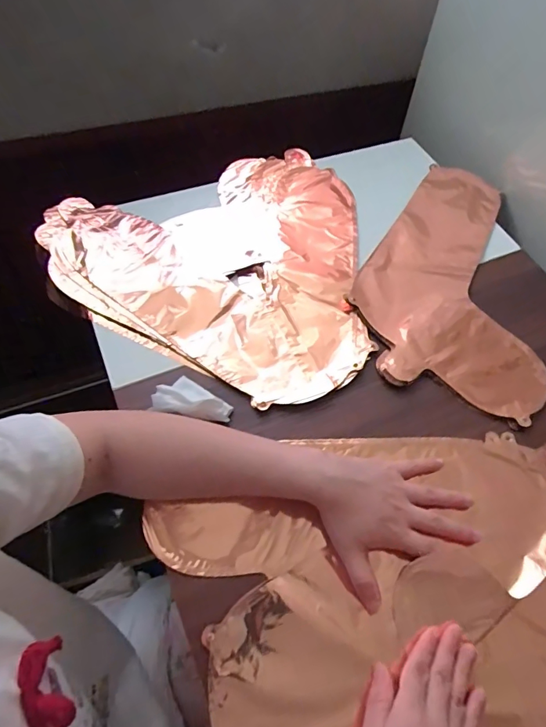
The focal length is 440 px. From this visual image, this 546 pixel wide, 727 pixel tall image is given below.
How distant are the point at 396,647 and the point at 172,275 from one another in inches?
17.62

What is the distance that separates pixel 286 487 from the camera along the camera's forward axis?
0.384 metres

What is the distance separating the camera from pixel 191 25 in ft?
2.515

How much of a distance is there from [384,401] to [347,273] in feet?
0.600

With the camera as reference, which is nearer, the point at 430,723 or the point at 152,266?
the point at 430,723

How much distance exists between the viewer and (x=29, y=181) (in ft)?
2.637

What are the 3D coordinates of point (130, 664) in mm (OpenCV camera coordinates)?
(-141, 300, 450)

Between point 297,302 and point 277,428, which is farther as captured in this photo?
point 297,302

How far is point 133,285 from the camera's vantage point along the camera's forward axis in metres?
0.535

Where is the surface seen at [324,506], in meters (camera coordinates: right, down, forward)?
(0.045, 0.124, 0.380)

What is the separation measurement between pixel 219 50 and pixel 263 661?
0.996 meters

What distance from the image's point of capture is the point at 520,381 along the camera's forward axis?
48.1 centimetres

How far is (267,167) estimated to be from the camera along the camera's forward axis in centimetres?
66.9

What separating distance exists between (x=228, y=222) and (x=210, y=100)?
61.7cm

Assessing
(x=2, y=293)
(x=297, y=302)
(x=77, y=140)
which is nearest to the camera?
(x=297, y=302)

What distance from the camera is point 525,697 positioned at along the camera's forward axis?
344 mm

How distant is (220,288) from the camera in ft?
1.778

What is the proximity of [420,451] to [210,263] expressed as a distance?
33.4cm

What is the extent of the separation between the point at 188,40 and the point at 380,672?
0.975 m

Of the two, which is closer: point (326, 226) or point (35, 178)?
point (326, 226)

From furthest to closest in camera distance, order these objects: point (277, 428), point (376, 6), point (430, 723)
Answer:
point (376, 6) > point (277, 428) > point (430, 723)

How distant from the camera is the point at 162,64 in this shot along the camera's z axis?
87.4 centimetres

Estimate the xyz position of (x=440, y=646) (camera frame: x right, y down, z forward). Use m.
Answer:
(0.135, 0.227, 0.351)
